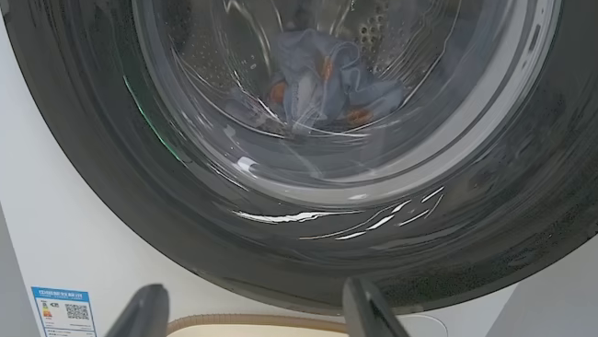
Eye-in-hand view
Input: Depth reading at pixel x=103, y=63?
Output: 352 mm.
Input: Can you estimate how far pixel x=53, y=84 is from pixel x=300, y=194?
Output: 226 mm.
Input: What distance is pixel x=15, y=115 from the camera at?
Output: 378 mm.
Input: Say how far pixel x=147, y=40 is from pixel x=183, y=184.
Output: 124 mm.
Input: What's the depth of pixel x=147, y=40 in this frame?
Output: 374 mm.
